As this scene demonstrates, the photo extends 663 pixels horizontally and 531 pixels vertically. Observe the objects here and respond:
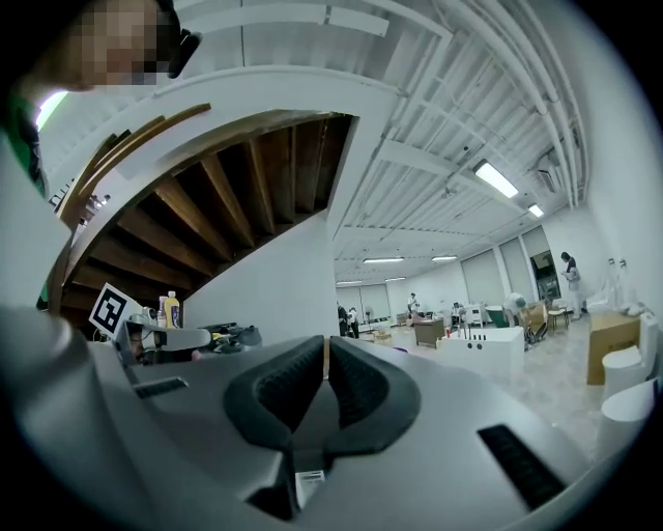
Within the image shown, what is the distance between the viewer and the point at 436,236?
3361 mm

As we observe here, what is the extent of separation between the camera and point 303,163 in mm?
1213

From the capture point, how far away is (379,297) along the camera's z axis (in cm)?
542.4

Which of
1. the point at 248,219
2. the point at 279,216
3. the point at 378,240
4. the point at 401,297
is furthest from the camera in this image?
the point at 401,297

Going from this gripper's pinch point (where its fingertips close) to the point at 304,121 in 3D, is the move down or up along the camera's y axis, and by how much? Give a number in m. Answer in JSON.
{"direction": "up", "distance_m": 0.907}

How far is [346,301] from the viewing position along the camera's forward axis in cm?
514.1

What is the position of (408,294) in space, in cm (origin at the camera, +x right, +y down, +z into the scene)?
(284.2, 107.5, 521.4)

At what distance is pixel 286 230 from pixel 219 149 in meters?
1.281

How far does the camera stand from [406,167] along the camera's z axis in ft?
5.075

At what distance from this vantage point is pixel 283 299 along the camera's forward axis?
166.5 centimetres

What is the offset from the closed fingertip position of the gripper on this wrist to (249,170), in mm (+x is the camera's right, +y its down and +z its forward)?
(-529, -677, 782)

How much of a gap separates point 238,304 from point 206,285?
1.455 feet

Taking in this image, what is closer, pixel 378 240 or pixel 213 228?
pixel 213 228

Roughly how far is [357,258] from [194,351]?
4.433 meters

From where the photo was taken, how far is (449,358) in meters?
2.447

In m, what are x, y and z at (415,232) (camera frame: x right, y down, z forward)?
(1.878, -0.679, 3.115)

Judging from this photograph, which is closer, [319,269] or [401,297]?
[319,269]

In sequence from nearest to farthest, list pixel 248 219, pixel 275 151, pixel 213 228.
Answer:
pixel 275 151 < pixel 213 228 < pixel 248 219

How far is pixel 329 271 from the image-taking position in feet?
6.260

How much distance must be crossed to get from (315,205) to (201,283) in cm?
168.5

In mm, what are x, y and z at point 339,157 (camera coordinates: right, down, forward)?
(95, -1035, 1342)

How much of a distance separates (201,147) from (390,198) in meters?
2.209

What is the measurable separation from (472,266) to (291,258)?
217.09 inches

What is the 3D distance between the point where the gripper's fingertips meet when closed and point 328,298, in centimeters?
173.6

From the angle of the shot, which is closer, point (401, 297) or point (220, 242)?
point (220, 242)

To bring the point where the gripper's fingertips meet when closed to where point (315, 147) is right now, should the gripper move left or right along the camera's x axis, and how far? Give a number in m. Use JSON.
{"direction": "left", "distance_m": 0.104}

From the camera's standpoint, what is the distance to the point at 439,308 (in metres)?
4.391
